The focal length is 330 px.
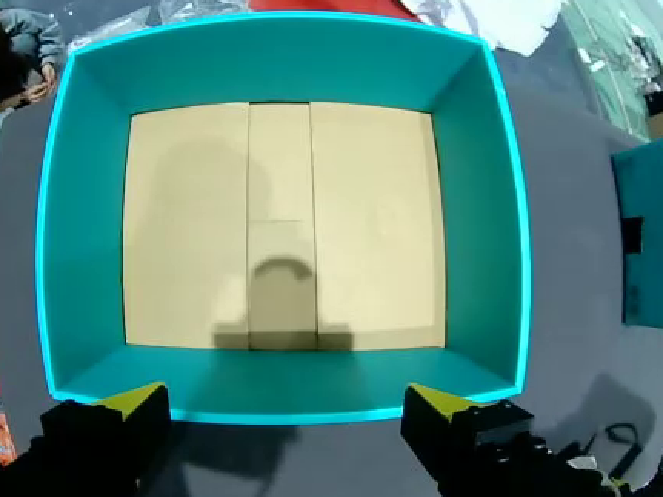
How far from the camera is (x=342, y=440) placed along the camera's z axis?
32.5 cm

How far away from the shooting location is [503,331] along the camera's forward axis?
23.3 centimetres

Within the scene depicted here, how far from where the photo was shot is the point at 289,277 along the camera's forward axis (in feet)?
1.057

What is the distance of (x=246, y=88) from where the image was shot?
30.0 centimetres

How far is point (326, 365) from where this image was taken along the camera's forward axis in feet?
0.909

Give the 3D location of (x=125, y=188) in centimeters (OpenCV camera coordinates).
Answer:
(-22.6, -7.1, 30.6)

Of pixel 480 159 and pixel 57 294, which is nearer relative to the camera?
pixel 57 294

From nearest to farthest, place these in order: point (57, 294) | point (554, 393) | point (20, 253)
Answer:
point (57, 294)
point (20, 253)
point (554, 393)

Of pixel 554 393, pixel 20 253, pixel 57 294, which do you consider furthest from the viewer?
pixel 554 393

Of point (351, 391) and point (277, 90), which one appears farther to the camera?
point (277, 90)

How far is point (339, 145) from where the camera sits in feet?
1.109

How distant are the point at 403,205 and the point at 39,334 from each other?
0.481 meters

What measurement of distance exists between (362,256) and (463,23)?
0.403 metres

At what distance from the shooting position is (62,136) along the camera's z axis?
0.188 meters

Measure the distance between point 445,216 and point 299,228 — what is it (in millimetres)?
159

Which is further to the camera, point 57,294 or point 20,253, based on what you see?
point 20,253

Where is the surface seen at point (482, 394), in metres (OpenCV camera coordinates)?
(0.113, 0.103, 0.203)

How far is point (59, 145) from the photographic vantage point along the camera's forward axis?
0.610 ft

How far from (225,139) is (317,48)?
14.0 cm

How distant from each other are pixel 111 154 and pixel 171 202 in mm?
88

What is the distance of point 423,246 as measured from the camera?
342mm

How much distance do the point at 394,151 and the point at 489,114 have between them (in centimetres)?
12.7

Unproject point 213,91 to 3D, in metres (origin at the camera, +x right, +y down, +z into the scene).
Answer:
(-0.119, -0.166, 0.297)
